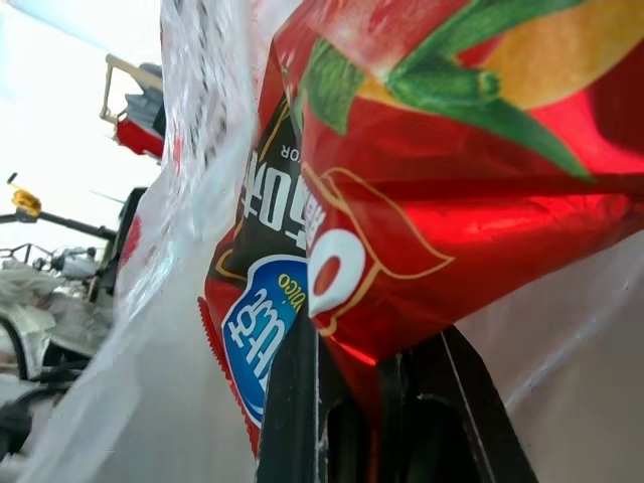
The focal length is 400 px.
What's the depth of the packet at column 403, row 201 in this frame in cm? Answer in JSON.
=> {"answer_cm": 5.6}
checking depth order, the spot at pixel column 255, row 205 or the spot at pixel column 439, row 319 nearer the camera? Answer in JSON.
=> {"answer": "spot at pixel column 439, row 319"}
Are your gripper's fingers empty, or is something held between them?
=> Something is held between them.
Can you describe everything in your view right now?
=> My black gripper is at the bottom of the view, closed around part of a shiny red packet with a picture of red and orange produce and green leaves or stems on it. Beside it is another packet with a black, red and blue design, and translucent white plastic surrounds them. On the left, past the plastic, I can see a bright, cluttered area with assorted dark, red and yellow items.
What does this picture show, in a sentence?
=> It shows a black gripper pinching a shiny red packet, with another packet and translucent plastic around it and a cluttered room off to the left.
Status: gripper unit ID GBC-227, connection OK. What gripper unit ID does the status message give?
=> GBC-227
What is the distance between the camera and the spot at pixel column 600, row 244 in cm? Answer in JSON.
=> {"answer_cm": 5.6}
